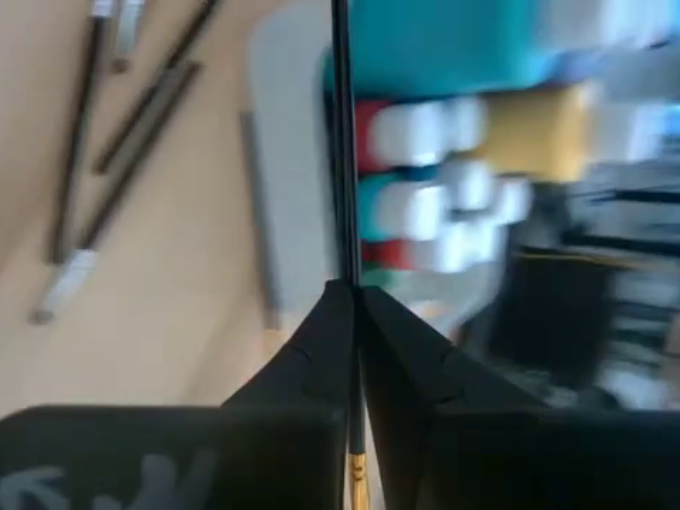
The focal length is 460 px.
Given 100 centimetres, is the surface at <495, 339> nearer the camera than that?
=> No
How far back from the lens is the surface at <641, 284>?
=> I'd say 260 centimetres.
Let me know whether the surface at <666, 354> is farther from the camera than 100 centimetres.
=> Yes
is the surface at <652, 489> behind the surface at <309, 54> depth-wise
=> No
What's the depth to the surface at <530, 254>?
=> About 250 centimetres.
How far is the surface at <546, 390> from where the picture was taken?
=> The surface at <546, 390> sits about 265 centimetres away.
